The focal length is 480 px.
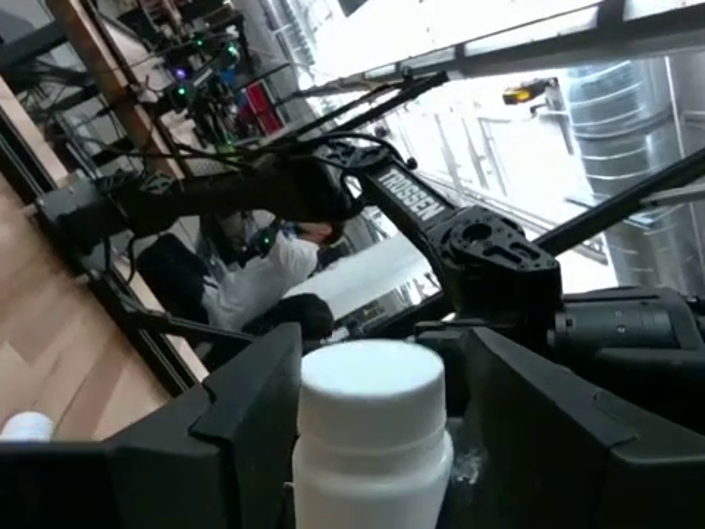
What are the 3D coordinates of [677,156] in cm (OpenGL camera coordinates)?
(169.9, 56.4, -249.0)

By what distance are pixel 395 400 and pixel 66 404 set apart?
1.660ft

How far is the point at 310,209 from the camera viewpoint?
50.1 centimetres

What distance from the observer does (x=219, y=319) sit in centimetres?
211.0

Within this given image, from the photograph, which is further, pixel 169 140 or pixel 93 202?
pixel 169 140

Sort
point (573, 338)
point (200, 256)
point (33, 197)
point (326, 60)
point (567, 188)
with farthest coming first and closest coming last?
point (326, 60) > point (567, 188) > point (200, 256) > point (33, 197) > point (573, 338)

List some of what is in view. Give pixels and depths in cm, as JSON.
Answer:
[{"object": "white bottle", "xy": [366, 426], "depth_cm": 10.1}]

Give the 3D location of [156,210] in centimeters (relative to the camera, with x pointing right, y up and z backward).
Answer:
(-26.3, 7.2, -63.2)

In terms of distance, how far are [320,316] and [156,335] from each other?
1.642m

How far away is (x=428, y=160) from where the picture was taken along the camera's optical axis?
543.8 centimetres

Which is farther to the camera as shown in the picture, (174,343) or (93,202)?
(174,343)

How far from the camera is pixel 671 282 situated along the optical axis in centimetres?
272.6

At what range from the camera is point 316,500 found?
104 millimetres

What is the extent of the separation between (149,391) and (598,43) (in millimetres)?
1794

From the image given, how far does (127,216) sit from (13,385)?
283mm

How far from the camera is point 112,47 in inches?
62.38

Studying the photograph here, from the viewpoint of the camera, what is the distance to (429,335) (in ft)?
0.729

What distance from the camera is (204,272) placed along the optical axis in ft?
7.705
